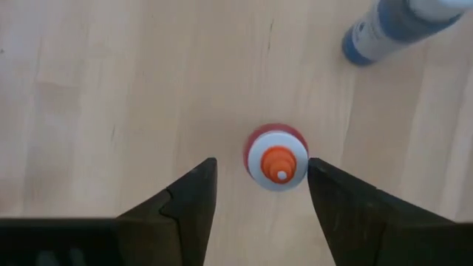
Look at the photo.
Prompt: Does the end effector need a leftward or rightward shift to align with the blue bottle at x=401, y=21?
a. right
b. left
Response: a.

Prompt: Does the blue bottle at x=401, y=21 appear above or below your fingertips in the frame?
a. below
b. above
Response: b.

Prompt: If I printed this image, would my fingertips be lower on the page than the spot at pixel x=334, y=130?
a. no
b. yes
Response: b.

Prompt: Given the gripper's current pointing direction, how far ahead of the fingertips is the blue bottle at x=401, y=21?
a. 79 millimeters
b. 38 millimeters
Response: b.

